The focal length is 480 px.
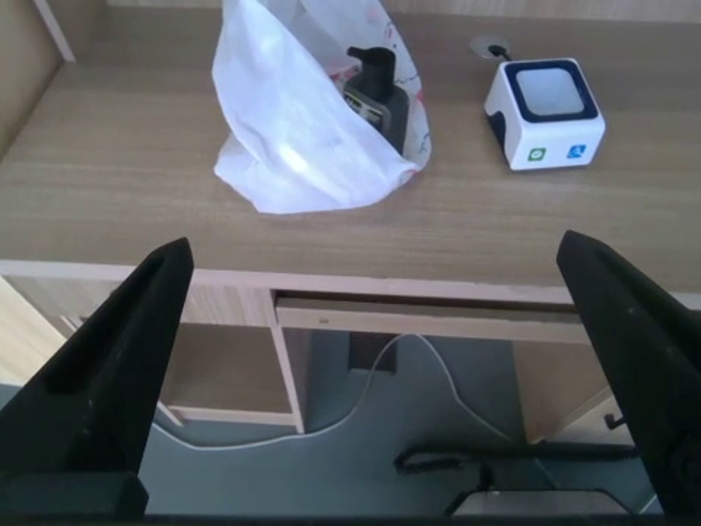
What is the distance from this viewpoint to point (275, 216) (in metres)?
0.488

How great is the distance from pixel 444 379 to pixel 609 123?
0.690m

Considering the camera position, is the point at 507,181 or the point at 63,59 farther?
the point at 63,59

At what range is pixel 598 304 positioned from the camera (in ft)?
0.370

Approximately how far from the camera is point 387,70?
434 millimetres

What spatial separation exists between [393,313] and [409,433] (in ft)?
1.978

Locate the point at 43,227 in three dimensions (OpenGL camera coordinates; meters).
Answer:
(-0.308, 0.035, -0.470)

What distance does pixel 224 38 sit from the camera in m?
0.493

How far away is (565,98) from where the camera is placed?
0.521 m

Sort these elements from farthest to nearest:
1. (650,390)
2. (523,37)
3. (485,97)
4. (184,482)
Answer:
(184,482) > (523,37) > (485,97) > (650,390)

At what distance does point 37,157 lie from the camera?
1.724 ft

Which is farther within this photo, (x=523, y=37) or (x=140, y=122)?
(x=523, y=37)

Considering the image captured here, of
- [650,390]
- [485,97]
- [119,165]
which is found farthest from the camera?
[485,97]

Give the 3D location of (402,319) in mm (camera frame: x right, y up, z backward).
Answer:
(55, -64, -546)

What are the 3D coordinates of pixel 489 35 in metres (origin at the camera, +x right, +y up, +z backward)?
(0.190, 0.313, -0.688)

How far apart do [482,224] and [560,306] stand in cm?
14.2

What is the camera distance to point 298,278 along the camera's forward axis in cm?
45.4

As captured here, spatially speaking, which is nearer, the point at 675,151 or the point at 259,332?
the point at 675,151

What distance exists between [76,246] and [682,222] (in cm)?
59.9

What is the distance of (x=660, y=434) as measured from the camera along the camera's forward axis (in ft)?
0.299

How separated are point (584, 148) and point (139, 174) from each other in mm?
471

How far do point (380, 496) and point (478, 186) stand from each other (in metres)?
0.717

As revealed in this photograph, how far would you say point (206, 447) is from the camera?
3.333 feet
